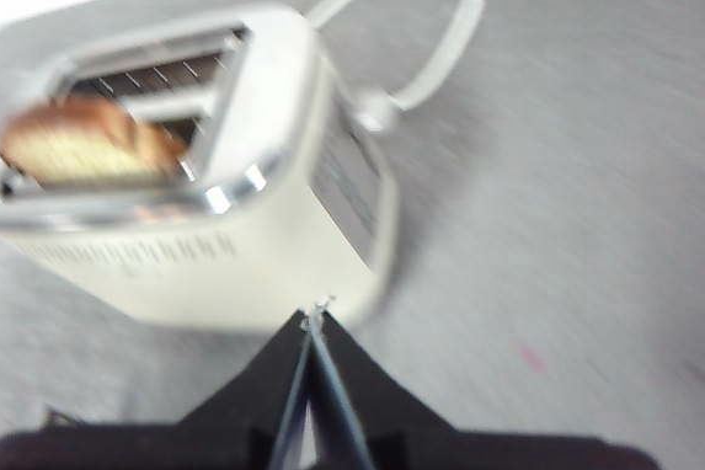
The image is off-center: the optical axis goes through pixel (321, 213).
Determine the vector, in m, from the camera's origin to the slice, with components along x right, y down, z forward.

(-0.123, -0.038, 0.284)

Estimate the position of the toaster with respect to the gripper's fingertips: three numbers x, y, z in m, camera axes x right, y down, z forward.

(-0.025, -0.022, 0.162)

